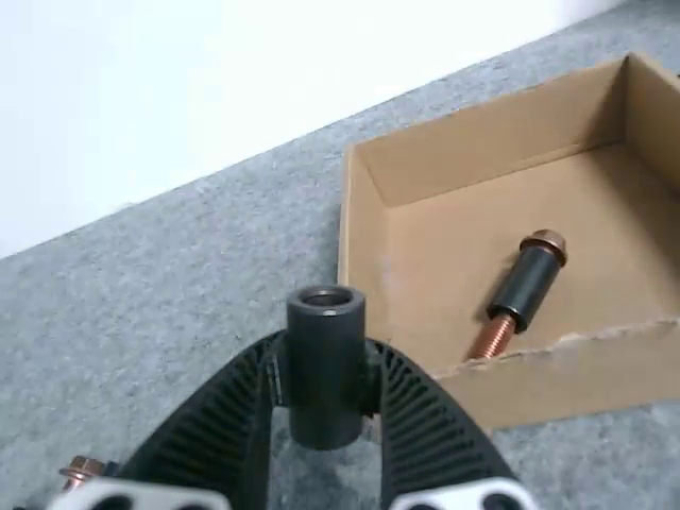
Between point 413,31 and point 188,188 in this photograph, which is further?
point 188,188

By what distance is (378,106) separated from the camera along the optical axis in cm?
40.2

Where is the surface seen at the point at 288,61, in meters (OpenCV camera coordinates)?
(-0.050, -0.153, 0.377)

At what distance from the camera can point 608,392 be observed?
15.5cm

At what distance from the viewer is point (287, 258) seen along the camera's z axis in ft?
0.967

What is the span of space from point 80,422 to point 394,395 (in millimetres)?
224

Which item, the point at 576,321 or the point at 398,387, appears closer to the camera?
the point at 398,387

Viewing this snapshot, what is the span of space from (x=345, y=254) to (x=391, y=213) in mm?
98

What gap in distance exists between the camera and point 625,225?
217 millimetres

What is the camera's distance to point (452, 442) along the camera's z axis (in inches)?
3.47

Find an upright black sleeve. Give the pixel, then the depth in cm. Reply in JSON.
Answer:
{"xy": [324, 336], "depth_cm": 11.1}

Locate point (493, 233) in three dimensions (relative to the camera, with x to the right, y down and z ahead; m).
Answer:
(0.072, -0.011, 0.244)

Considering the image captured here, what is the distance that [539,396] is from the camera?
156 mm

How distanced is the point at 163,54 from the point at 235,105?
6.3 cm

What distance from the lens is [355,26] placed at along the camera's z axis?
368 millimetres

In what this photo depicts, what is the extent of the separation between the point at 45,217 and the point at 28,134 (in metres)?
0.080

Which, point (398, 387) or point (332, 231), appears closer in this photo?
point (398, 387)

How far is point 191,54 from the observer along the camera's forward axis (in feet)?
1.198
